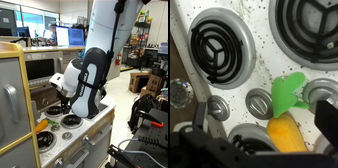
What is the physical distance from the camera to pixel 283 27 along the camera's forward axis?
25.0cm

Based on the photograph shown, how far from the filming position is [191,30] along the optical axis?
0.323 m

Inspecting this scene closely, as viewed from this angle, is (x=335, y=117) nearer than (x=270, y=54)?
Yes

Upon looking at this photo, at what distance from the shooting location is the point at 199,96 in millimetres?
392

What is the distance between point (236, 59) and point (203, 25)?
81 mm

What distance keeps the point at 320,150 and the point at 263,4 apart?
0.209 m

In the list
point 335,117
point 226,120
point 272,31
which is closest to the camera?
point 335,117

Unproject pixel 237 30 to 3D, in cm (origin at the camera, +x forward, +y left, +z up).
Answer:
(28.7, 2.4, 7.7)

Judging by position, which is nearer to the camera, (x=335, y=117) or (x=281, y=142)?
(x=335, y=117)

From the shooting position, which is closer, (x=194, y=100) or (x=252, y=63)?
(x=252, y=63)

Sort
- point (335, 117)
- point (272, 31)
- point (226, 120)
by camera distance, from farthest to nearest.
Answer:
point (226, 120), point (272, 31), point (335, 117)

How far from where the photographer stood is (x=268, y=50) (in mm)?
284

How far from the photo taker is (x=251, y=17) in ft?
0.919

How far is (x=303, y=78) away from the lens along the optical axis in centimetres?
26.7

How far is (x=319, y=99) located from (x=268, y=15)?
4.85 inches

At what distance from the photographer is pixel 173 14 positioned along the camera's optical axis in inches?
13.82

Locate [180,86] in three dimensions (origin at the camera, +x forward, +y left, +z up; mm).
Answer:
(294, 111, -3)

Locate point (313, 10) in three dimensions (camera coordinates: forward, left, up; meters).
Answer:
(0.231, -0.065, 0.081)

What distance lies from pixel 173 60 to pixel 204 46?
0.285ft

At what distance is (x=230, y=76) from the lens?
0.315 meters

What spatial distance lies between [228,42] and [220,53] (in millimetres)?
27

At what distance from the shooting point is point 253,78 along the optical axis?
0.312 m
